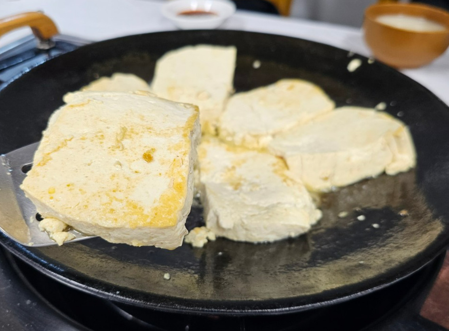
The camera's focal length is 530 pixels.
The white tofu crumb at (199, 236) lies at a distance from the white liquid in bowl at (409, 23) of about 355mm.
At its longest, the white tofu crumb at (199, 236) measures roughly 23mm.
